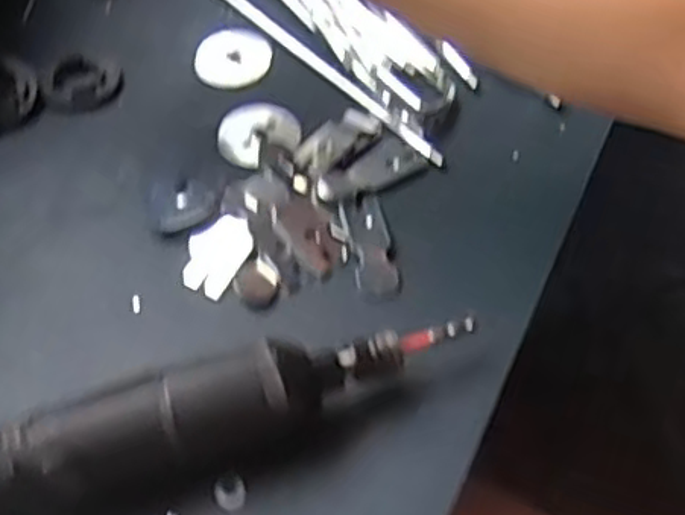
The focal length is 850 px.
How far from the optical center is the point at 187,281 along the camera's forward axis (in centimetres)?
41.5

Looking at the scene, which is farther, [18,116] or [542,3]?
[18,116]

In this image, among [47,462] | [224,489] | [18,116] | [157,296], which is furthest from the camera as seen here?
[18,116]

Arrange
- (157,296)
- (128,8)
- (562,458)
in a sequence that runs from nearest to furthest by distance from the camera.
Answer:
(157,296) → (128,8) → (562,458)

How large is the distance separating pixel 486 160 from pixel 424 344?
5.56 inches

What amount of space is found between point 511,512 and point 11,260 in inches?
11.13

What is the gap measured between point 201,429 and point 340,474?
6.4 cm

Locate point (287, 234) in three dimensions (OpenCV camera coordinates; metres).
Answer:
(-0.027, -0.011, 0.425)

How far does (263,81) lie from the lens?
50.8 centimetres

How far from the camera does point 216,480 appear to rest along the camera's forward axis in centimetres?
34.8

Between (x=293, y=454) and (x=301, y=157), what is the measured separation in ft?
0.57

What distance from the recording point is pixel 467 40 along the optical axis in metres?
0.38

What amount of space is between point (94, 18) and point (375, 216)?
0.803ft

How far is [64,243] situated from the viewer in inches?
16.75

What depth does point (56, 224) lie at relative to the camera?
1.422 ft

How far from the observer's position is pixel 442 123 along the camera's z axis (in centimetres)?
48.0

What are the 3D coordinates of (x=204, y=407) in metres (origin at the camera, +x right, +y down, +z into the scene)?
(-0.053, 0.058, 0.330)

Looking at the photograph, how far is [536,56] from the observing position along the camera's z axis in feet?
1.20

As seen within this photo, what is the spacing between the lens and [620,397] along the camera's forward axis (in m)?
0.76

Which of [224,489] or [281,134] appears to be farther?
[281,134]

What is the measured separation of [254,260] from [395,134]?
0.12 m

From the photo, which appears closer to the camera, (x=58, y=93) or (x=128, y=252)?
(x=128, y=252)

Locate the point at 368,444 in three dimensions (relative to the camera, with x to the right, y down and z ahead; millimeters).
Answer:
(11, 79, 363)
